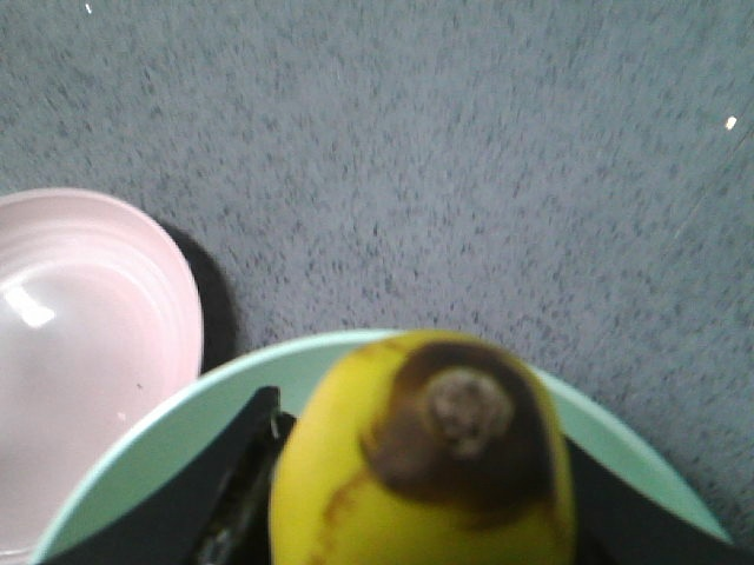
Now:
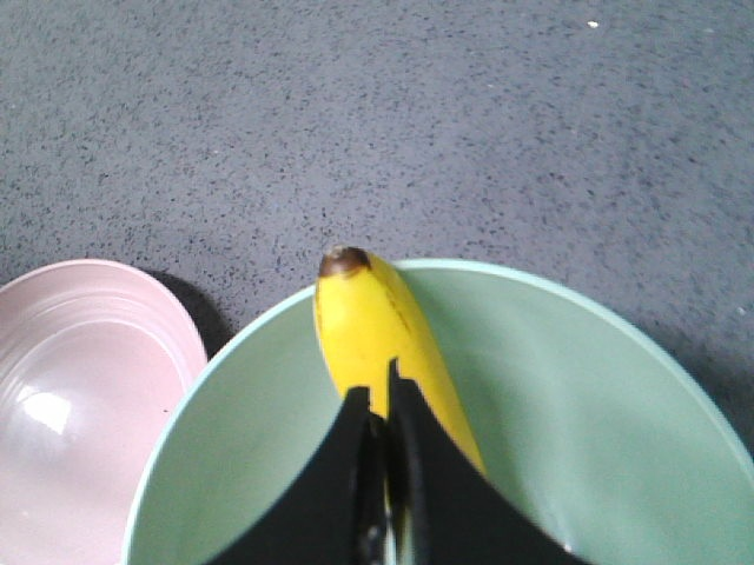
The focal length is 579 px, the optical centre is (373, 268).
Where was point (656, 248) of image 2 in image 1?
[733, 397]
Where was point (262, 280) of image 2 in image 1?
[287, 279]
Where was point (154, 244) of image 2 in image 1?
[187, 201]
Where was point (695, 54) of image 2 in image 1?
out of view
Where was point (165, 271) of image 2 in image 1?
[189, 234]
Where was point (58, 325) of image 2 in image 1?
[60, 254]
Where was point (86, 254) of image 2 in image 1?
[113, 189]
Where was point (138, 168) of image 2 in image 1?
[196, 116]
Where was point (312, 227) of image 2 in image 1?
[359, 241]
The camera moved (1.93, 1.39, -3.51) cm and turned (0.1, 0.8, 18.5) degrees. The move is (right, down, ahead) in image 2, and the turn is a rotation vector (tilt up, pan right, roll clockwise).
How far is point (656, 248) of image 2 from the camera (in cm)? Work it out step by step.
Match in image 1: (733, 397)
Lens distortion: small
With the camera's turn undone = (733, 397) rotated by (-0.1, -0.8, -18.5) degrees = (744, 278)
Disparity in x = 744 - 656 = 88 px
Pixels from centre = 744 - 373 = 371 px
Depth = (focal length * move right - pixels from centre * move ahead) / disparity = (579 * 1.93 - 371 * (-3.51)) / 88 = (1117.47 - (-1302.21)) / 88 = 2419.68 / 88 = 27.5 cm
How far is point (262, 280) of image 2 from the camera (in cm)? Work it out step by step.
Match in image 1: (287, 279)
Lens distortion: small
With the camera's turn undone = (287, 279) rotated by (-0.1, -0.8, -18.5) degrees = (287, 308)
Disparity in y = 308 - 280 = 28 px
Pixels from centre = 308 - 268 = 40 px
Depth = (focal length * move down - pixels from centre * move ahead) / disparity = (579 * 1.39 - 40 * (-3.51)) / 28 = (804.81 - (-140.4)) / 28 = 945.21 / 28 = 33.8 cm
